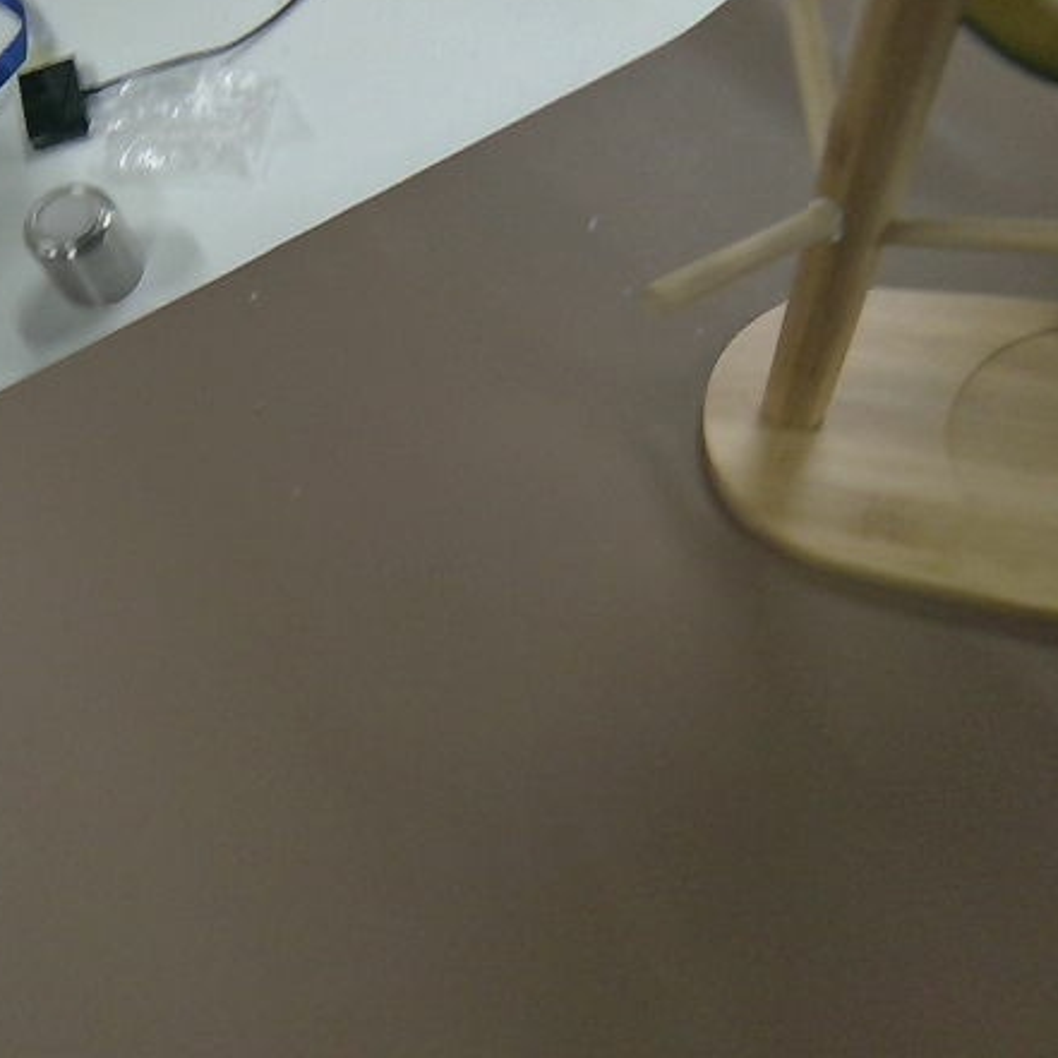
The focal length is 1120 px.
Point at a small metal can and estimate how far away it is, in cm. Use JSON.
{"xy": [82, 241], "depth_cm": 66.4}
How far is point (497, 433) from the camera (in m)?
0.47
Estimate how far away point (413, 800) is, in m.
0.41
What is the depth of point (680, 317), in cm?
48.7
